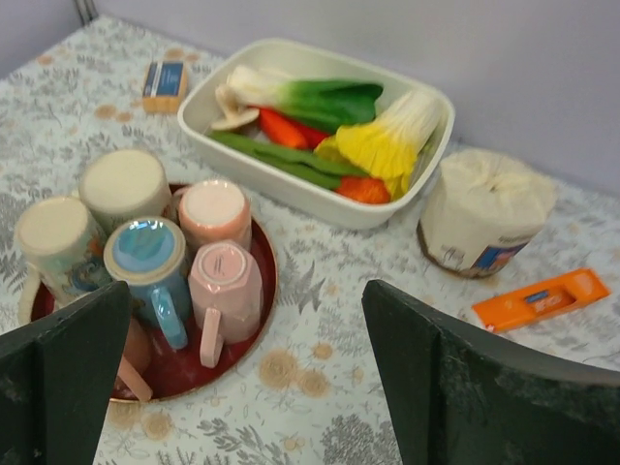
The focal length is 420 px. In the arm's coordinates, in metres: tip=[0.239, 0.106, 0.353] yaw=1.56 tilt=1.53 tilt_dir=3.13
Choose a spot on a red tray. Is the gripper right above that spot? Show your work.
Red tray: pixel (174, 375)
Going straight down, the gripper lands at: (256, 461)
Gap right in the picture ≈ -0.090 m
Gap up in the picture ≈ 0.085 m
Picture right, in the arm's axes = (cos(yaw), sin(yaw)) = (cos(1.56), sin(1.56)) = (0.011, 1.000)
Picture up, in the arm's axes = (-sin(yaw), cos(yaw)) = (-1.000, 0.011)
Move = gap right × picture right + gap up × picture up = -0.090 × (0.011, 1.000) + 0.085 × (-1.000, 0.011) = (-0.086, -0.089) m
New position = tip + move = (0.239, 0.106) + (-0.086, -0.089) = (0.153, 0.017) m
Length of the move = √((-0.086)² + (-0.089)²) = 0.124 m
Lined up (within 0.02 m)? 0.124 ≥ 0.02, so no
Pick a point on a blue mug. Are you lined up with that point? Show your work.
Blue mug: pixel (143, 254)
Going straight down, the gripper lands at: (256, 461)
Gap right in the picture ≈ -0.111 m
Gap up in the picture ≈ 0.168 m
Picture right, in the arm's axes = (cos(yaw), sin(yaw)) = (cos(1.56), sin(1.56)) = (0.011, 1.000)
Picture up, in the arm's axes = (-sin(yaw), cos(yaw)) = (-1.000, 0.011)
Move = gap right × picture right + gap up × picture up = -0.111 × (0.011, 1.000) + 0.168 × (-1.000, 0.011) = (-0.169, -0.109) m
New position = tip + move = (0.239, 0.106) + (-0.169, -0.109) = (0.070, -0.003) m
Length of the move = √((-0.169)² + (-0.109)²) = 0.201 m
Lined up (within 0.02 m)? 0.201 ≥ 0.02, so no
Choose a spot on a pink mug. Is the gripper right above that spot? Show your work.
Pink mug: pixel (223, 278)
Going straight down, the gripper lands at: (256, 461)
Gap right in the picture ≈ -0.030 m
Gap up in the picture ≈ 0.141 m
Picture right, in the arm's axes = (cos(yaw), sin(yaw)) = (cos(1.56), sin(1.56)) = (0.011, 1.000)
Picture up, in the arm's axes = (-sin(yaw), cos(yaw)) = (-1.000, 0.011)
Move = gap right × picture right + gap up × picture up = -0.030 × (0.011, 1.000) + 0.141 × (-1.000, 0.011) = (-0.141, -0.028) m
New position = tip + move = (0.239, 0.106) + (-0.141, -0.028) = (0.098, 0.078) m
Length of the move = √((-0.141)² + (-0.028)²) = 0.144 m
Lined up (within 0.02 m)? 0.144 ≥ 0.02, so no
